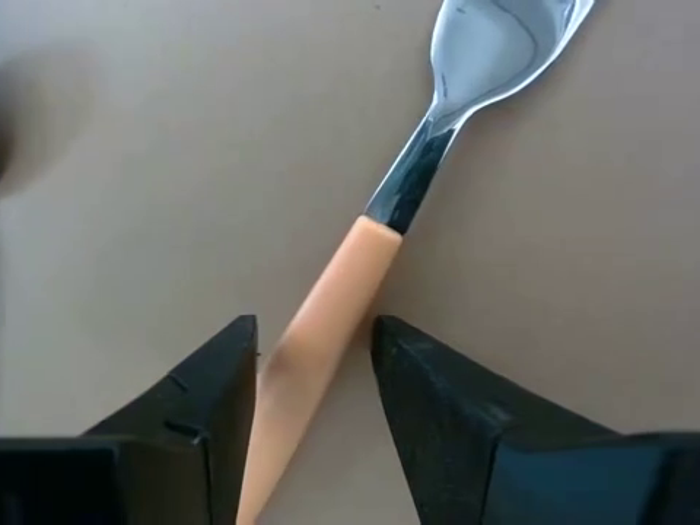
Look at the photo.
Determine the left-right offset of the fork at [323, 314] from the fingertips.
0.2 cm to the left.

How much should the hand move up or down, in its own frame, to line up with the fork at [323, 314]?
0.9 cm up.

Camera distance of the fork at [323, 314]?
10.4 cm.

